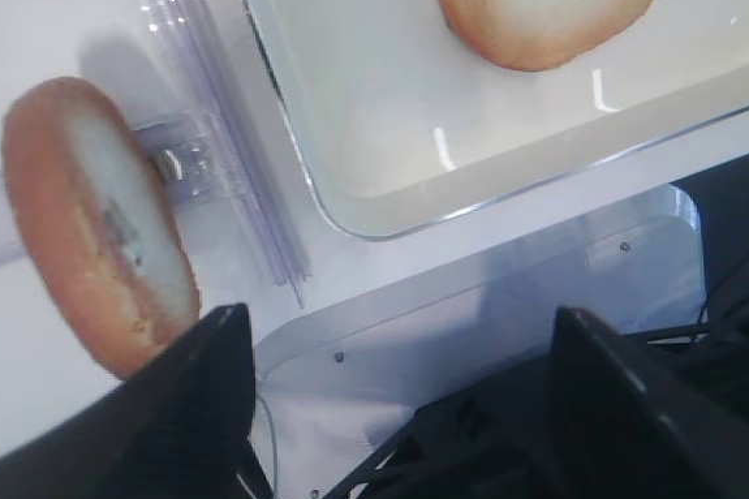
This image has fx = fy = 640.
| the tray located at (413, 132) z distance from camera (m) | 0.280 |
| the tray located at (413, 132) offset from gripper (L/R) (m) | right: 0.007 |
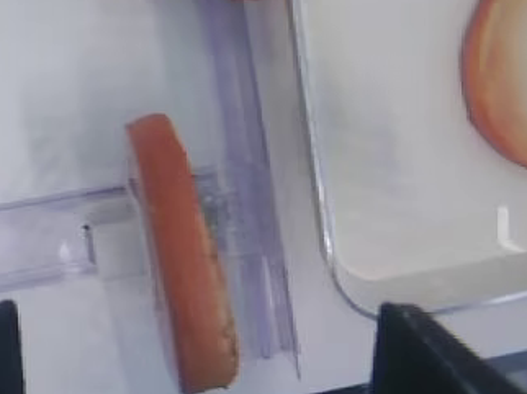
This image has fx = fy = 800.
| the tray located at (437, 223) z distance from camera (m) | 0.352 |
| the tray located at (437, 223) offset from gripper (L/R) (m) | right: 0.108 |
